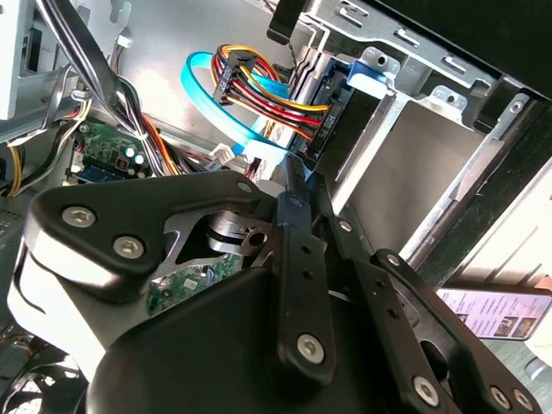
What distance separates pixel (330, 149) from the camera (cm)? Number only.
16.3
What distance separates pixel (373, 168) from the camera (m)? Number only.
0.301
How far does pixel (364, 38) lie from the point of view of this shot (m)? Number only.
0.127
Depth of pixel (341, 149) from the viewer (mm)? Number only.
163
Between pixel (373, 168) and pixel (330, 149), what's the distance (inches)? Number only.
5.9
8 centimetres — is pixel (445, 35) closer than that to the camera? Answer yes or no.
no
